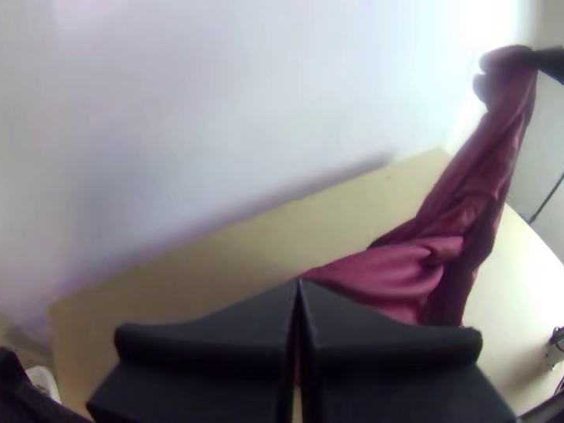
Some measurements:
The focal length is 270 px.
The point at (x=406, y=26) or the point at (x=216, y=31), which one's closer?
point at (x=216, y=31)

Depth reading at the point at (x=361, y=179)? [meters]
0.665

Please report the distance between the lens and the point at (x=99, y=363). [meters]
0.358

